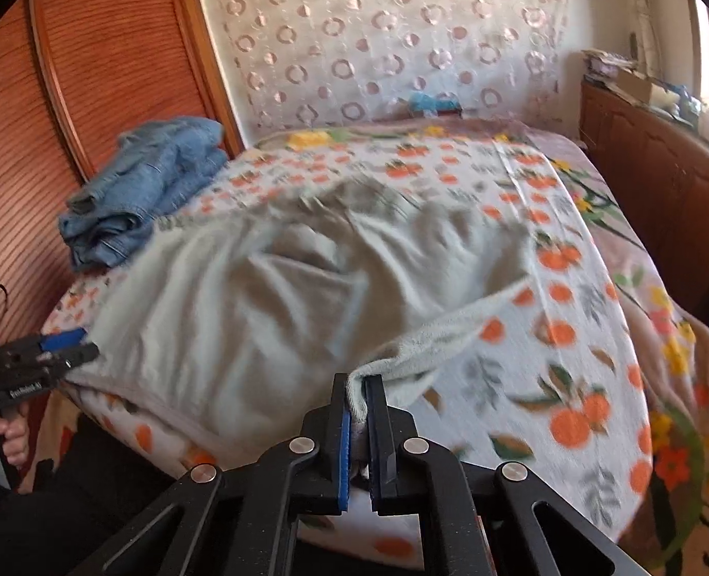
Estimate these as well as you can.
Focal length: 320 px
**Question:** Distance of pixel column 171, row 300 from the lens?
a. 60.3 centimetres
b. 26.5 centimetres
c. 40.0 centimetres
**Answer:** b. 26.5 centimetres

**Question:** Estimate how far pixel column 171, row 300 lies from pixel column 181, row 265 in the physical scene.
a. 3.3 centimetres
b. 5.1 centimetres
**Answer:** b. 5.1 centimetres

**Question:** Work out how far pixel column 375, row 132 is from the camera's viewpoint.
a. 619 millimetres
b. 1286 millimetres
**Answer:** b. 1286 millimetres

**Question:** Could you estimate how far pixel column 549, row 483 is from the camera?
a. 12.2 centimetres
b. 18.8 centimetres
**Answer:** a. 12.2 centimetres

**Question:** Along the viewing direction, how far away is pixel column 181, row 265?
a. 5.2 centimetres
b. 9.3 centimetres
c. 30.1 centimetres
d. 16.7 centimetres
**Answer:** c. 30.1 centimetres

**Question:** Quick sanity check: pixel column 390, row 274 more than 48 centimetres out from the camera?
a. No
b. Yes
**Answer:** a. No

